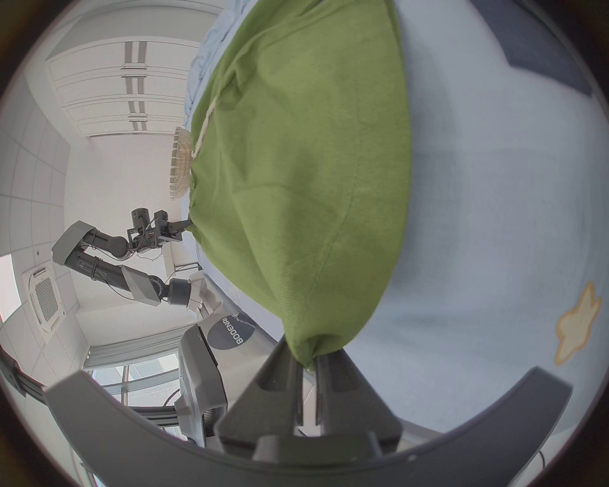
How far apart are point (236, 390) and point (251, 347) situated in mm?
56

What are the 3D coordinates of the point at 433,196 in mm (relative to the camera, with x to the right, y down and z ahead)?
(54, -20, 56)

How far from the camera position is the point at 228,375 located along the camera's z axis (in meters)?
0.148

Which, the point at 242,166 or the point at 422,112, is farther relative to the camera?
the point at 242,166

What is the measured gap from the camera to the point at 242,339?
0.196 metres

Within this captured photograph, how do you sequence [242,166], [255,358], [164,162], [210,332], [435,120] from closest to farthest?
[435,120] < [242,166] < [255,358] < [210,332] < [164,162]

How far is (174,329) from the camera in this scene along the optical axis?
2.534 meters

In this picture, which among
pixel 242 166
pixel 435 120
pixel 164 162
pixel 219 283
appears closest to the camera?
pixel 435 120

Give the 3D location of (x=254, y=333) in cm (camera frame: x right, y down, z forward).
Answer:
(-6.8, 12.3, 20.6)

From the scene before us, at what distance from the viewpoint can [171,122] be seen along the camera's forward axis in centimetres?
140.2

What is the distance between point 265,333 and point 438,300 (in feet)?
0.679

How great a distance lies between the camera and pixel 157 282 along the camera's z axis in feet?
1.153

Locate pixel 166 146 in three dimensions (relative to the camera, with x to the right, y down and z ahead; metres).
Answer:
(-2.023, -1.431, 1.743)

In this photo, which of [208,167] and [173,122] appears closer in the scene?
[208,167]

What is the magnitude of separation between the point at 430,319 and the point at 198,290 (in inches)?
19.78

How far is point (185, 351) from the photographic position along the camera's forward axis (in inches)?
6.96

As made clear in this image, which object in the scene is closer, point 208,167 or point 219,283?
point 208,167

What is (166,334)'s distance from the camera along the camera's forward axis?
2.328 meters

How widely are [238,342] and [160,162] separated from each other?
9.717 ft

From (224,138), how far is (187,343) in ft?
0.925

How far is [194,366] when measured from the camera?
0.157 meters

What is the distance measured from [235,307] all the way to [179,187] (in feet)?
1.537

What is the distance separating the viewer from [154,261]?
240.7 centimetres
